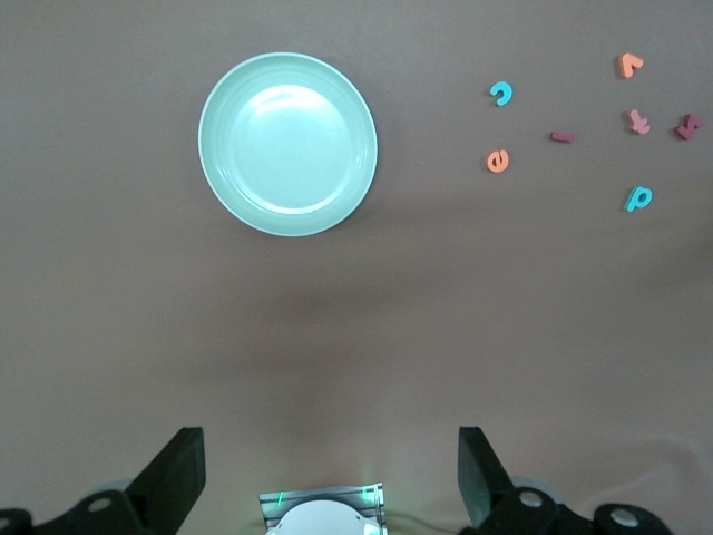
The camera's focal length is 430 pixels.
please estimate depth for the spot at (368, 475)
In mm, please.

667 mm.

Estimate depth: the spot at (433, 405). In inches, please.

24.7 in, roughly.

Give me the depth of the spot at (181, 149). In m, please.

The camera is 0.497 m from the spot at (181, 149).

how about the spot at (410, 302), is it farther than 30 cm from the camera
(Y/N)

Y

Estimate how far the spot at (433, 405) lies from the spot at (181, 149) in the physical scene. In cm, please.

Estimated: 47.8 cm.

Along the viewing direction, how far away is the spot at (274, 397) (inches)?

It's roughly 24.1 in from the lens.

